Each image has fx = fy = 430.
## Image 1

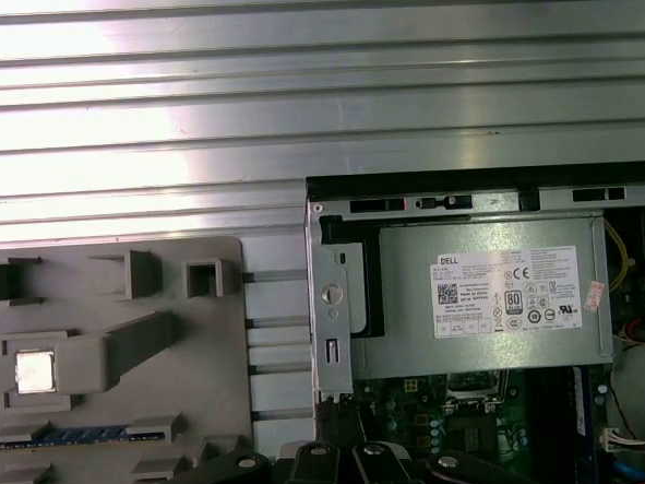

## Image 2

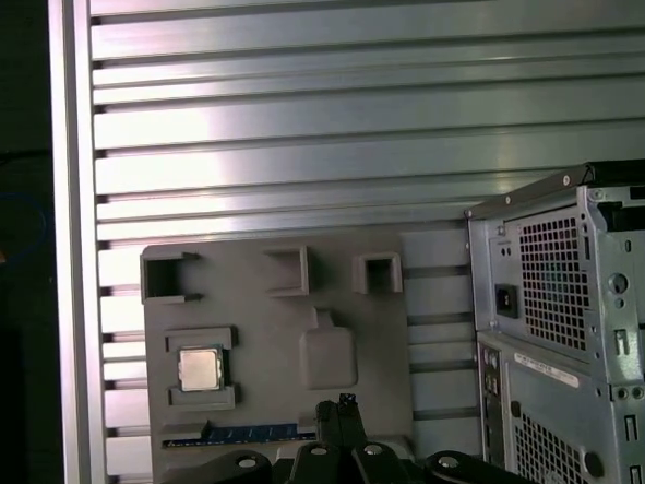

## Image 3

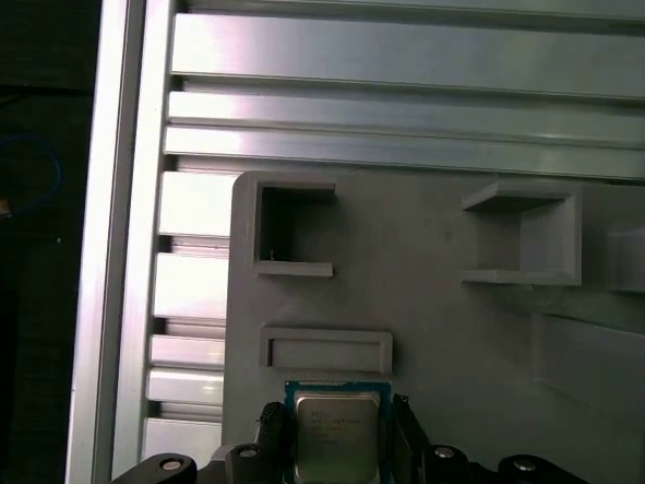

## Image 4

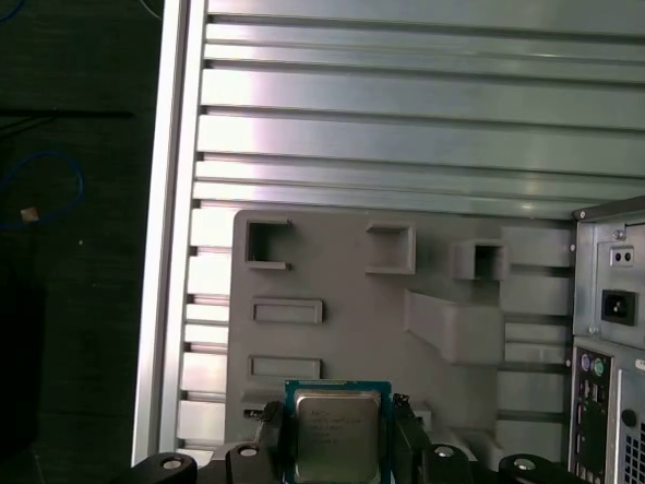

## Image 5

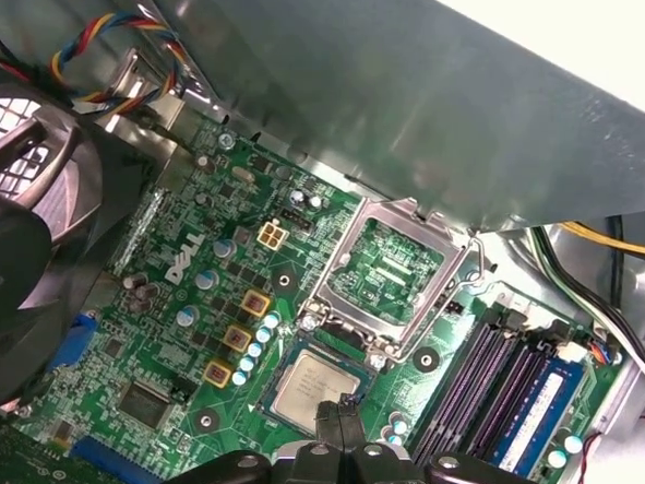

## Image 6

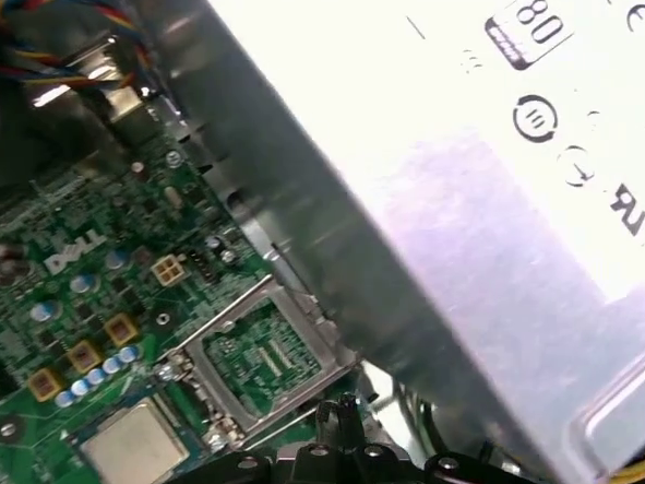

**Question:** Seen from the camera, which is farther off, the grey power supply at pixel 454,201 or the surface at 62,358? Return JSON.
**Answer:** {"answer": "surface at 62,358"}

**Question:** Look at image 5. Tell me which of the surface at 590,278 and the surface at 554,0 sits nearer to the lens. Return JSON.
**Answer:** {"answer": "surface at 554,0"}

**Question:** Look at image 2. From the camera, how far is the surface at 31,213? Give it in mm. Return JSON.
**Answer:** {"answer_mm": 1229}

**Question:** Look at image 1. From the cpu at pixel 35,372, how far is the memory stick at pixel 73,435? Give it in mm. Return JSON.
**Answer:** {"answer_mm": 61}

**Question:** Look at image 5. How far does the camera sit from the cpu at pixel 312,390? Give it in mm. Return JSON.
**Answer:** {"answer_mm": 193}

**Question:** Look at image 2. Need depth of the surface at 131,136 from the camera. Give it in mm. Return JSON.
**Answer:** {"answer_mm": 375}

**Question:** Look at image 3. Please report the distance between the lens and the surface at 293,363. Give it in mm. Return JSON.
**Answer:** {"answer_mm": 191}

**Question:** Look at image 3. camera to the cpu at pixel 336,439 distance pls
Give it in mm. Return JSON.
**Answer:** {"answer_mm": 144}

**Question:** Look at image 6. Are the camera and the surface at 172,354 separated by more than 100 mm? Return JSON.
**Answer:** {"answer": true}

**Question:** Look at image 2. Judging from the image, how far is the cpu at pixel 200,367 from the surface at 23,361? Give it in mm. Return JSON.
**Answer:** {"answer_mm": 1162}

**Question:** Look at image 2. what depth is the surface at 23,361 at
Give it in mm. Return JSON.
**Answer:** {"answer_mm": 1194}

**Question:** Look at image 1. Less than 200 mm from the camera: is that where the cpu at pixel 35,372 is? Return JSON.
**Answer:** {"answer": false}

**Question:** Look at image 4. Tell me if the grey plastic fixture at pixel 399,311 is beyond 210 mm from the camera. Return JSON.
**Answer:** {"answer": true}

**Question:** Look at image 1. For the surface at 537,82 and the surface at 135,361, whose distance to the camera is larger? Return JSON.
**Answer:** {"answer": "surface at 537,82"}

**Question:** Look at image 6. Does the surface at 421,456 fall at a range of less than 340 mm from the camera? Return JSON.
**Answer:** {"answer": true}

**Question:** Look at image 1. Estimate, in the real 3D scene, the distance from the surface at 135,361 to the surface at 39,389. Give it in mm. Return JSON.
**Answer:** {"answer_mm": 129}

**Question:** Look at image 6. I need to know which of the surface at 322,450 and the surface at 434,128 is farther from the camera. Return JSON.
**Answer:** {"answer": "surface at 322,450"}

